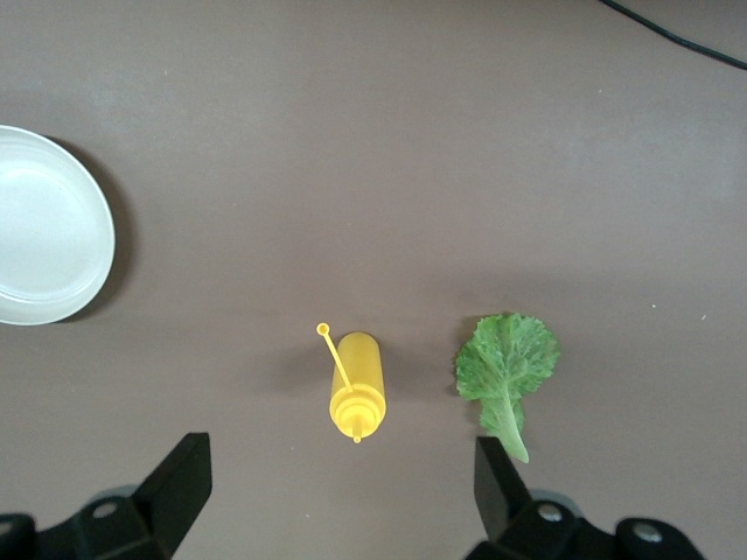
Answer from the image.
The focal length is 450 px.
1. Does the left side of the frame lie nearer to the green lettuce leaf than the right side does?
No
2. Is the green lettuce leaf lost if only the right half of the frame is kept?
No
